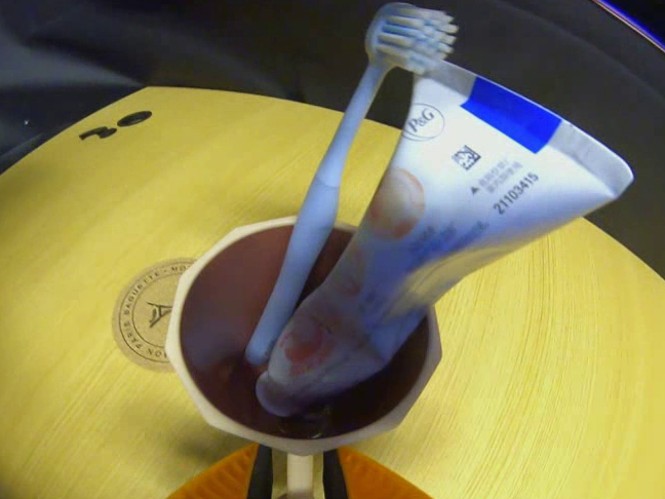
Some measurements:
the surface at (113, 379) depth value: 16.1cm.
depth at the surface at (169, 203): 27.3cm.
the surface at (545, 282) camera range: 25.6cm.
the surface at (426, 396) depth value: 17.9cm.
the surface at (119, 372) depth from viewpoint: 16.5cm.
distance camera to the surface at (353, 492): 8.0cm.
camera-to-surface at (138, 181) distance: 29.5cm.
